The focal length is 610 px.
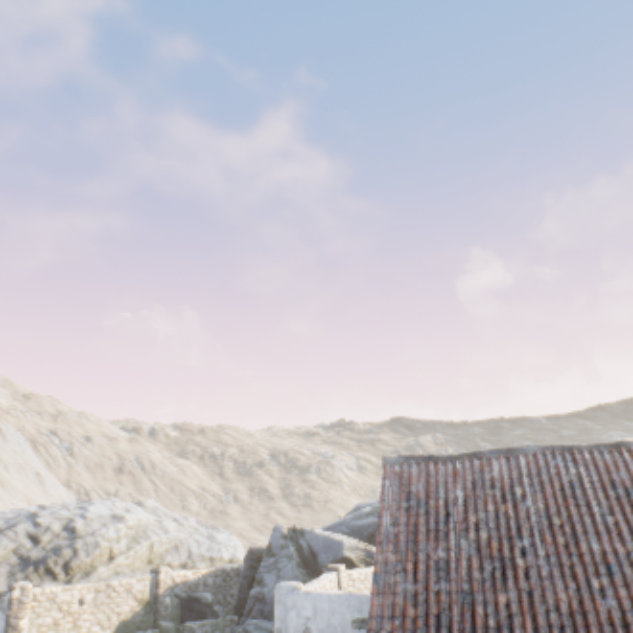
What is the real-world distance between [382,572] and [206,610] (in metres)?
20.3

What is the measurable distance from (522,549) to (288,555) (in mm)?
18545

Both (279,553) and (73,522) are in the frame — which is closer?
(279,553)

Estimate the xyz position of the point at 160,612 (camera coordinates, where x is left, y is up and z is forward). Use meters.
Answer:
(6.42, -12.50, 26.66)

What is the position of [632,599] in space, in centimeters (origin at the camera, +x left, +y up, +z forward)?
(-494, -441, 928)

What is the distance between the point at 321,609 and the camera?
16.5 meters

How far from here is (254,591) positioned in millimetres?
25908

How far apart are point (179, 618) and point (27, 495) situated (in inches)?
2476

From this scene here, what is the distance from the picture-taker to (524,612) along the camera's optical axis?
9.49 meters

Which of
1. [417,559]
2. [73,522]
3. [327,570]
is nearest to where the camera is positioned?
[417,559]

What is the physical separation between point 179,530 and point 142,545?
13.7 ft

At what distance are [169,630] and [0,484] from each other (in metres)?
63.2

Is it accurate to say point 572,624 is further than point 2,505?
No

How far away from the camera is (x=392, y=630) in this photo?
9802mm

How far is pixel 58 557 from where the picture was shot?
30657 mm

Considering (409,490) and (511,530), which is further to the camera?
(409,490)

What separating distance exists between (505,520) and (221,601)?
72.1 feet

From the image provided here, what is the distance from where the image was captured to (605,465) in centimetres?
1190

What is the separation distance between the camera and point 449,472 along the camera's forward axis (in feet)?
41.7

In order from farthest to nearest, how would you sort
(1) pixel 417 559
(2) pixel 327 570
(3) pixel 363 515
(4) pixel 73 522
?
(4) pixel 73 522
(3) pixel 363 515
(2) pixel 327 570
(1) pixel 417 559

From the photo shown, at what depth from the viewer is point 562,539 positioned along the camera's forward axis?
10574 millimetres

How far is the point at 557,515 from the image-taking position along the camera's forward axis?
11.1 m

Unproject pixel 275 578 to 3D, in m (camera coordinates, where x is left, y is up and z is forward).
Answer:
(1.57, -10.95, 26.02)
